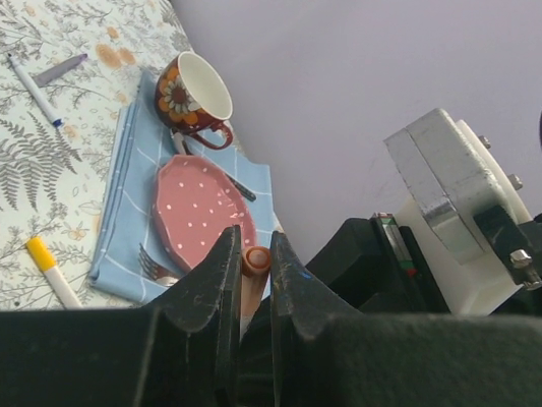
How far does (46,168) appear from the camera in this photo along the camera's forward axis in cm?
38.7

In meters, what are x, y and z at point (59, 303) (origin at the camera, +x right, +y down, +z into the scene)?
(-0.186, 0.088, 0.345)

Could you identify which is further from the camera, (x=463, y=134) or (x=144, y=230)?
(x=144, y=230)

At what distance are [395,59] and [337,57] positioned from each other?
100 mm

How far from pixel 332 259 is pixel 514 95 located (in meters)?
0.582

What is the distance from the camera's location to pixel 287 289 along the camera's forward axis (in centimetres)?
9.1

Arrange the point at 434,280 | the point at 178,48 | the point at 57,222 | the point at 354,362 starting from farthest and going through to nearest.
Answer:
1. the point at 178,48
2. the point at 57,222
3. the point at 434,280
4. the point at 354,362

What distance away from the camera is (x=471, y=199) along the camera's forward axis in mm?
119

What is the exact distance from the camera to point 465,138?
0.128m

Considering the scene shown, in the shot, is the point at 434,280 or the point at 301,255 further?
the point at 301,255

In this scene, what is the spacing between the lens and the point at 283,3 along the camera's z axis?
0.728 meters

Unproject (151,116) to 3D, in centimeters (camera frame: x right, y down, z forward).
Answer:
(-16.9, -12.2, 55.2)

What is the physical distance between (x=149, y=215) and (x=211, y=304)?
16.49 inches

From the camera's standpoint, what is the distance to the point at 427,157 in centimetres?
13.2

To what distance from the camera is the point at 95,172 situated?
1.437ft

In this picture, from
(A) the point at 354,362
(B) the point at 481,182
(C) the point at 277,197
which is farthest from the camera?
(C) the point at 277,197

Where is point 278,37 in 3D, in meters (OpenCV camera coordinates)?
(0.013, -0.313, 0.742)

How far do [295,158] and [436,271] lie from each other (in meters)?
0.619

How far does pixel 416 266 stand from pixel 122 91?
48.3 cm

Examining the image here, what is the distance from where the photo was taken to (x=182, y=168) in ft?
1.807

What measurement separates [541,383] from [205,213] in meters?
0.540

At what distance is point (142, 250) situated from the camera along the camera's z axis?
0.436m

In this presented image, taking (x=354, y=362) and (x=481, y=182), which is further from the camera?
(x=481, y=182)
